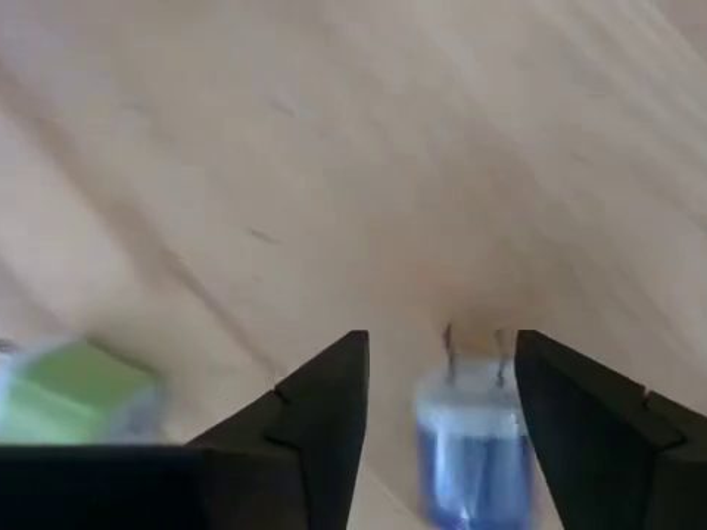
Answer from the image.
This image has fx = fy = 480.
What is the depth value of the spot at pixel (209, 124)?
~14 cm
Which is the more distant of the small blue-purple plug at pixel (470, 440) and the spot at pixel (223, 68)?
the spot at pixel (223, 68)
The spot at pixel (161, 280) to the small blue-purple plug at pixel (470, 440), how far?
~10 cm
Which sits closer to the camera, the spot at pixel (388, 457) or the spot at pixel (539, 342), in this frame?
the spot at pixel (539, 342)
